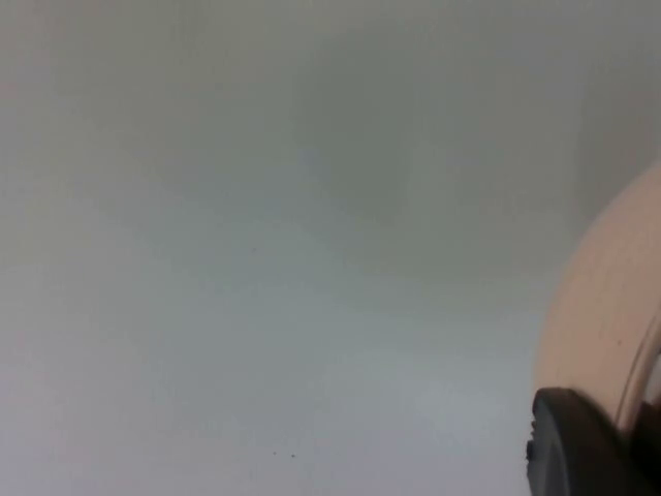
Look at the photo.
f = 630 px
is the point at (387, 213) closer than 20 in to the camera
yes
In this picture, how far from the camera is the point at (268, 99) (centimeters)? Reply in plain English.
The distance between the lens and the point at (268, 99) is 24.9 cm.
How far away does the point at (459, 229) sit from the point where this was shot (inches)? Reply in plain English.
The estimated depth of the point at (459, 229) from the camera is 10.3 in.
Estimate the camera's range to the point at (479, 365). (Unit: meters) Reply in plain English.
Along the camera's viewing axis, the point at (479, 365) is 0.273 m out.
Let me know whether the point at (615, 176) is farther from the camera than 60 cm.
no
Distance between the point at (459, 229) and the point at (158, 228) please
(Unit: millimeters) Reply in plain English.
Going straight from the point at (459, 229) to the point at (158, 228) covers 122 mm.
